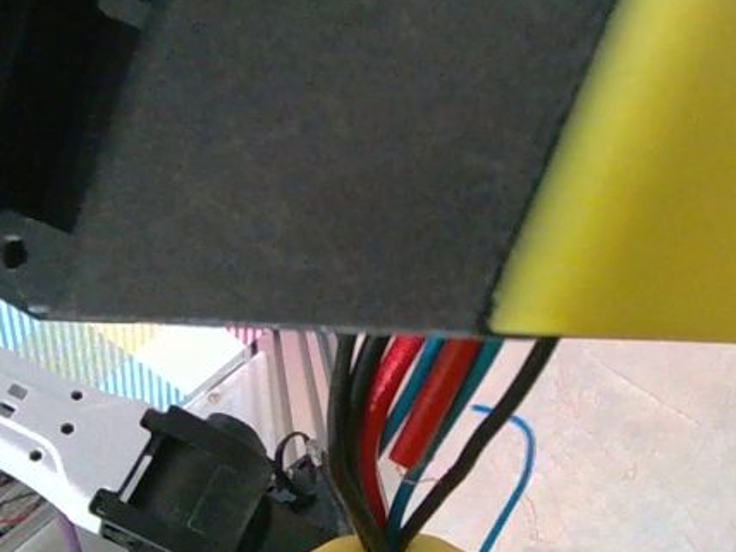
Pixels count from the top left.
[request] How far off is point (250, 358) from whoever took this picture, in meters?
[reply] 0.683 meters
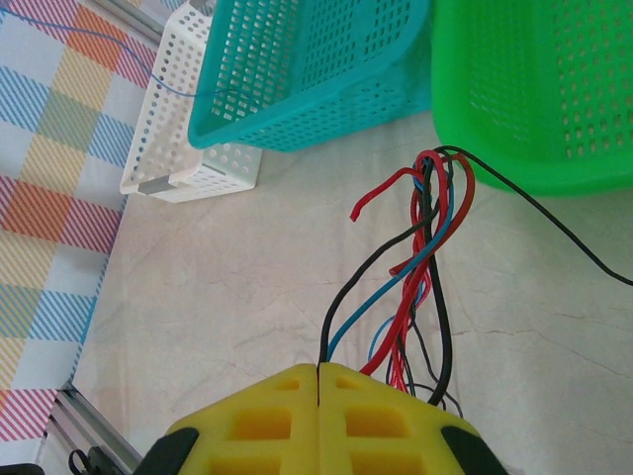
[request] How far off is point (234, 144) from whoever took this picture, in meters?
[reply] 0.441 meters
